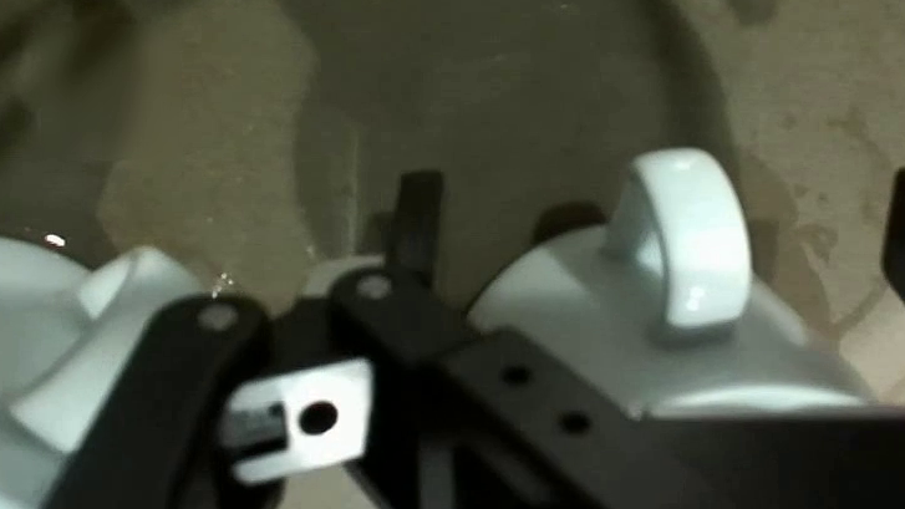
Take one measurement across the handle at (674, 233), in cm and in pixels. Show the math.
Actual size ≈ 3.0 cm
Edge pixels: (663, 151), (688, 330)
Size in pixels = √((688 - 663)² + (330 - 151)²) = 181 px
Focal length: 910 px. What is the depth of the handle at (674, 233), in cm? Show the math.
Distance from the camera = focal length · actual size / size in pixels = 910 · 3.0 / 181 = 15.1 cm
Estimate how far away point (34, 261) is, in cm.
18.0
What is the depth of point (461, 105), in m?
0.192
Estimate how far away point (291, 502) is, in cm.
22.3
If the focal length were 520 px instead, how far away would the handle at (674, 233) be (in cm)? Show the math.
Distance from the camera = focal length · actual size / size in pixels = 520 · 3.0 / 181 = 8.6 cm
